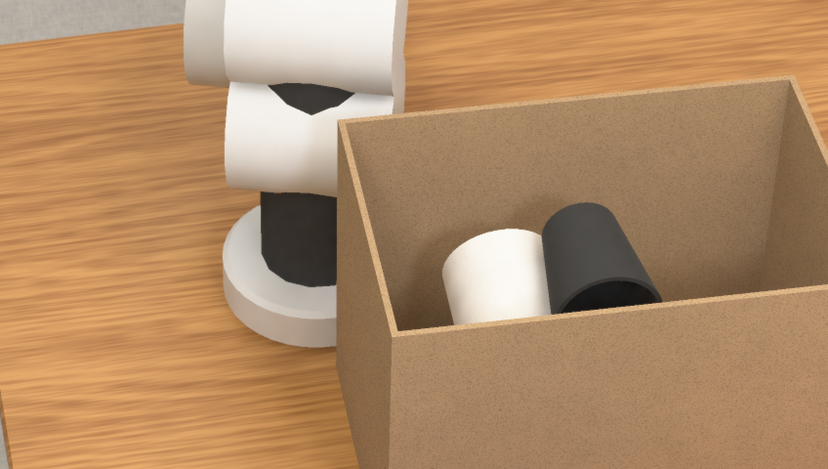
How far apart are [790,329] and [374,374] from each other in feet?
0.84

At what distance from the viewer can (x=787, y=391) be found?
1.75m

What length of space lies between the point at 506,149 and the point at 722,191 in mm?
160

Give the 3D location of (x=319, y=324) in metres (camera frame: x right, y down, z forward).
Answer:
(-0.064, 0.062, 1.942)

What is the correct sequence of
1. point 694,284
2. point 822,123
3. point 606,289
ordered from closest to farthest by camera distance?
1. point 606,289
2. point 694,284
3. point 822,123

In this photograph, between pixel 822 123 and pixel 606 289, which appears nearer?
pixel 606 289

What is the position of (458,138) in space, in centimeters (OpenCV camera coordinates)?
(2.9, -6.2, 182.4)

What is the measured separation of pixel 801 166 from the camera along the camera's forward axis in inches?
72.27

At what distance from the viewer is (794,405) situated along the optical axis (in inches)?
69.22

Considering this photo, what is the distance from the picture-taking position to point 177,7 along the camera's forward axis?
3710 millimetres

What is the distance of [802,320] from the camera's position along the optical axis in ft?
5.61

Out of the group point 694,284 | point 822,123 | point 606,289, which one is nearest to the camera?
point 606,289

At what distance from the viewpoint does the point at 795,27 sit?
2.24 metres

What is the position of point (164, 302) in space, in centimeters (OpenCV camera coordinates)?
(-17.5, 4.8, 199.2)

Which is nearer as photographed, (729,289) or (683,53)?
(729,289)

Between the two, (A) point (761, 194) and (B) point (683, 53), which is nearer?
(A) point (761, 194)

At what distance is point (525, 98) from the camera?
2168 mm

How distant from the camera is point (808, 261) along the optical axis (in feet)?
6.04

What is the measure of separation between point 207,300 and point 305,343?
8.6cm

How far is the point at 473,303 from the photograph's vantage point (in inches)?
70.15

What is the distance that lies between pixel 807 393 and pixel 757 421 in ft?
0.12

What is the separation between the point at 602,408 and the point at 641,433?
3.6 centimetres

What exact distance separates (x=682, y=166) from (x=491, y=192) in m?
0.13
